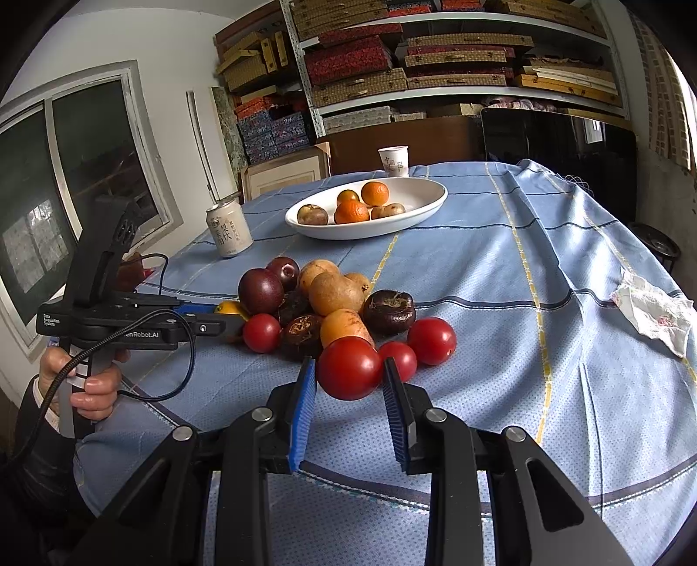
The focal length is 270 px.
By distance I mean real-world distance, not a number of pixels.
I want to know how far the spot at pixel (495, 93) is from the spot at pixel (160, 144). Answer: 1.847 metres
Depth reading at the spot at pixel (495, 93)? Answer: 0.931 metres
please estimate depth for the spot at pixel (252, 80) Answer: 1.253 metres
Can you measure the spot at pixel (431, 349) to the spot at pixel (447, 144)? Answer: 1.386 metres
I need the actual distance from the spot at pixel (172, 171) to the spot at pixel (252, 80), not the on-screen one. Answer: 0.805 metres
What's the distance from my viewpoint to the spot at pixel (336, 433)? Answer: 0.133 metres
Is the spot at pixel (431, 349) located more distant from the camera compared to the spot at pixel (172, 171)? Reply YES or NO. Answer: NO
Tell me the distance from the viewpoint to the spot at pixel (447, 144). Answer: 1.170 metres
